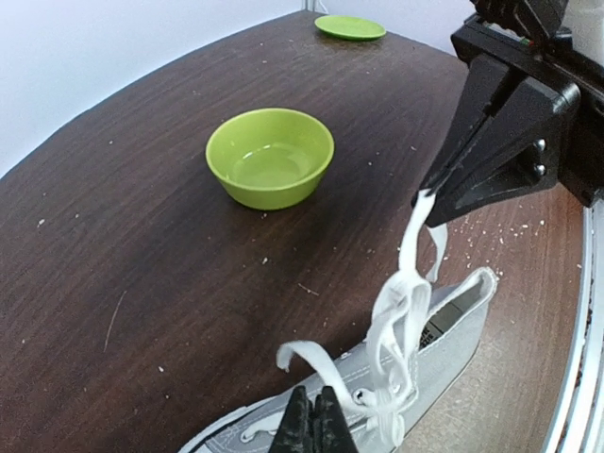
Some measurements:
- Along the gripper's pointing direction, how far is the fingertip plane from the shoe near (441, 343) in inches?
= 3.0
- Align with the green bowl near (269, 156): left or right?
= left
- Lateral shift needed to align the end effector with the shoe near (441, 343) in inches? Positive means right.
= 3.2
